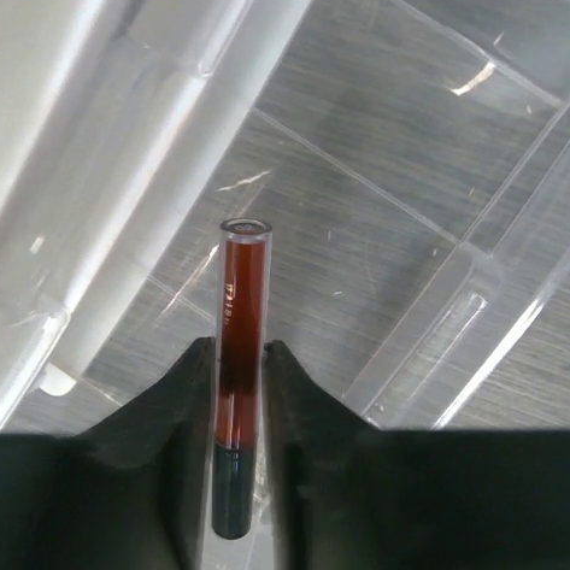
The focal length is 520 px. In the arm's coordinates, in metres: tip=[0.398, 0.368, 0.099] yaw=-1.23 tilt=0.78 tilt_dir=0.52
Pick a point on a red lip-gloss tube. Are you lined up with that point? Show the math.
Red lip-gloss tube: pixel (244, 251)
Going straight down, the gripper lands at: (236, 350)
Error right in the image ~ 0.006 m
Error up in the image ~ 0.029 m
Image right, in the arm's axes = (cos(yaw), sin(yaw)) = (cos(-1.23), sin(-1.23)) = (0.334, -0.942)
Image up, in the arm's axes = (-sin(yaw), cos(yaw)) = (0.942, 0.334)
Move = error right * image right + error up * image up = 0.006 * (0.334, -0.942) + 0.029 * (0.942, 0.334) = (0.029, 0.004) m
New position = tip + move = (0.398, 0.368) + (0.029, 0.004) = (0.427, 0.372) m
Distance to move = sqrt(0.029**2 + 0.004**2) = 0.029 m
Lined up (within 0.02 m)? 0.029 >= 0.02, so no
